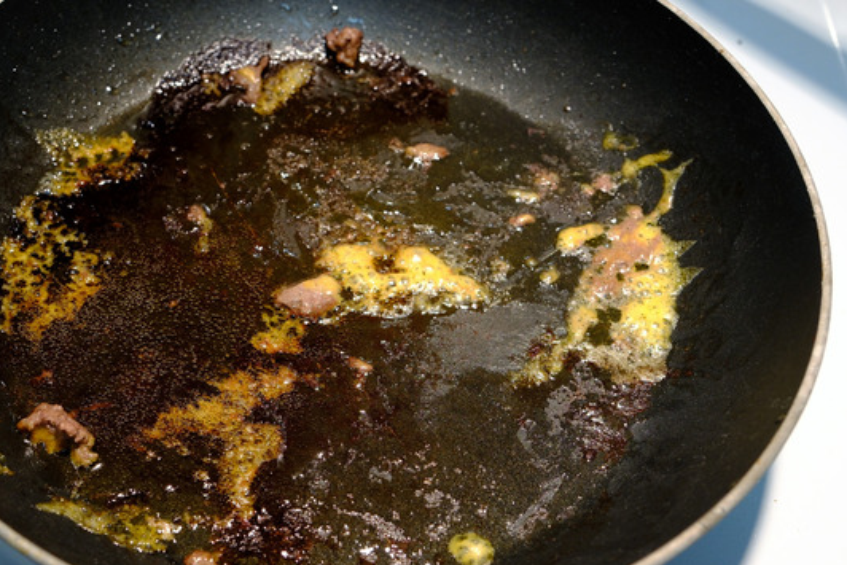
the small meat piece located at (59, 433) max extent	0.02 meters
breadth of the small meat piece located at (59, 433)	0.01 meters
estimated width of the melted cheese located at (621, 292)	0.04 meters
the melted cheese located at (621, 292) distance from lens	0.34 meters
